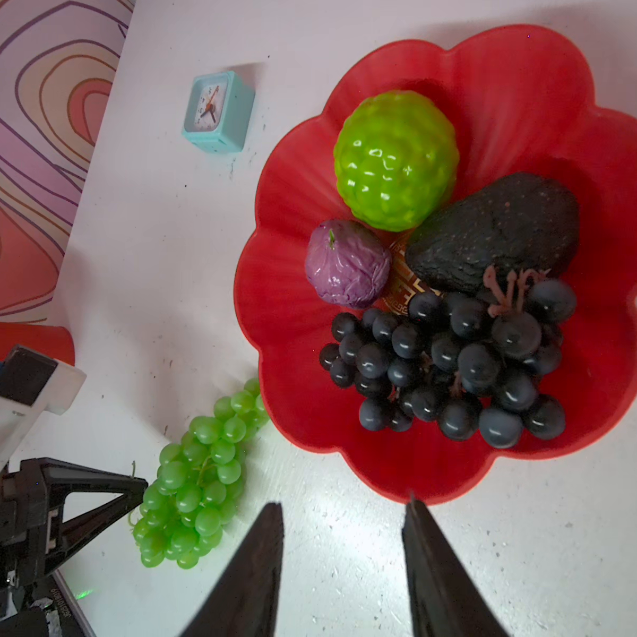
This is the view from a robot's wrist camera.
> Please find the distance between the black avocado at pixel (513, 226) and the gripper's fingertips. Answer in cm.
15.4 cm
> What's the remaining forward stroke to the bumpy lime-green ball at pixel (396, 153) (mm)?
158 mm
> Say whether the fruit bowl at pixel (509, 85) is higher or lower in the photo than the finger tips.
Higher
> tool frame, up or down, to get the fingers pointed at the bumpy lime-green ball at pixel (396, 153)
Up
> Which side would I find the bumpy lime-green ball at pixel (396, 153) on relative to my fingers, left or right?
Right
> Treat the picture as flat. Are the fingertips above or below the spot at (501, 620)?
Above
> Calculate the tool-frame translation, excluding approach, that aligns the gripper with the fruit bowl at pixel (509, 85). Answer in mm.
Right: 91 mm, up: 108 mm
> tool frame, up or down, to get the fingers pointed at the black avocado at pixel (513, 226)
Up
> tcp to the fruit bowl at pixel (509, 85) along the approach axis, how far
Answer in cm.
17.8 cm
